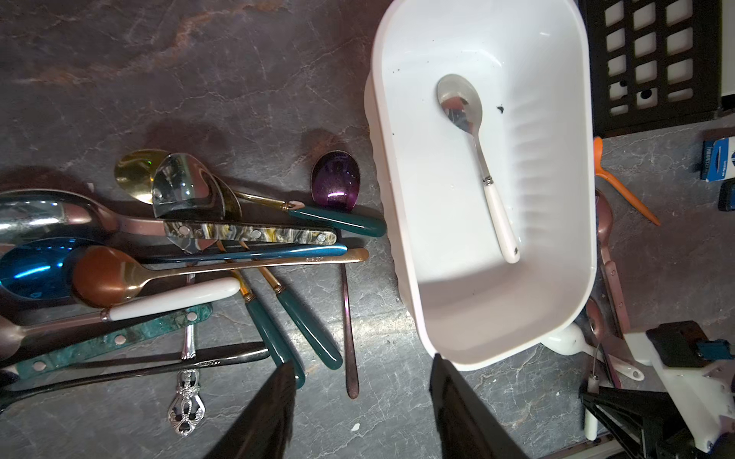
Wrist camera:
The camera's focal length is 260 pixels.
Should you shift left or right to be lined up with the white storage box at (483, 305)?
right
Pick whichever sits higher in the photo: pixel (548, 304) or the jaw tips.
pixel (548, 304)
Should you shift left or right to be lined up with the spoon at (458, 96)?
right
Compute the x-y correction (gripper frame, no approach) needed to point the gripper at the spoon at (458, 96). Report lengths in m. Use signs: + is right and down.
0.081, -0.082
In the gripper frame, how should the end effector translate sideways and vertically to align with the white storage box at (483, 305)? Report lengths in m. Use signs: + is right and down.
0.116, 0.090
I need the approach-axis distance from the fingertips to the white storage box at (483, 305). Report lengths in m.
0.131
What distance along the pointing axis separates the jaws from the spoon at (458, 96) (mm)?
186
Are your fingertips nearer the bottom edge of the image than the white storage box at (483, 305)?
yes
